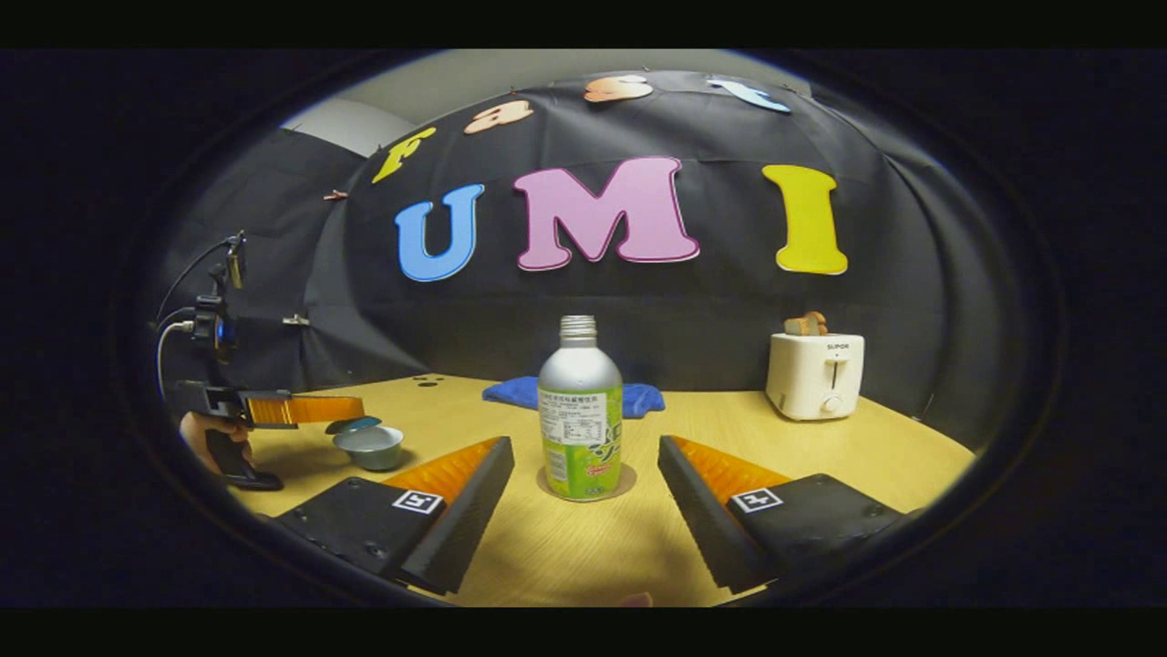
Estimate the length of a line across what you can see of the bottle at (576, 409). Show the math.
Real size: about 7.2 cm
Endpoints: (537, 409), (623, 409)
Size in the image = 623 - 537 = 86 px
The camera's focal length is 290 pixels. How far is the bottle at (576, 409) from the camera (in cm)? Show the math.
Depth = focal length * real size / size in the image = 290 * 7.2 / 86 = 24.3 cm
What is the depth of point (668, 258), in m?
0.55
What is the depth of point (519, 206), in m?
0.59
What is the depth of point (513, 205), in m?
0.59
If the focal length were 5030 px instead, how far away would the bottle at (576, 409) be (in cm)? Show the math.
Depth = focal length * real size / size in the image = 5030 * 7.2 / 86 = 421.1 cm
